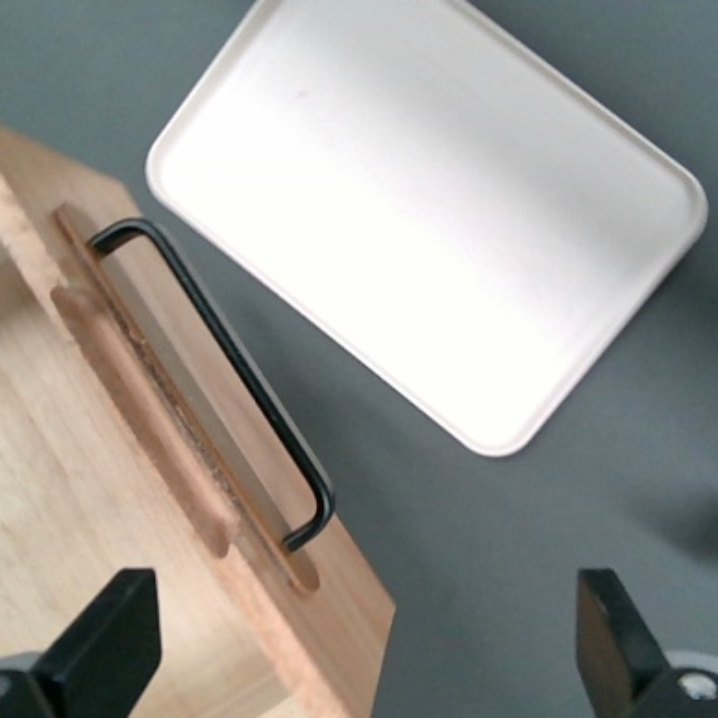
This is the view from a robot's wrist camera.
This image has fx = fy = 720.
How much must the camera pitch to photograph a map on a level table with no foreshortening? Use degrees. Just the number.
8
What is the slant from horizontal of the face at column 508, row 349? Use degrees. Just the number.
0
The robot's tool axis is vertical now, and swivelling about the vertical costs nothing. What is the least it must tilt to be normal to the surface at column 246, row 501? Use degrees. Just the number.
88
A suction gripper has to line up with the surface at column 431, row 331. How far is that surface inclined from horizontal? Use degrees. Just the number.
0
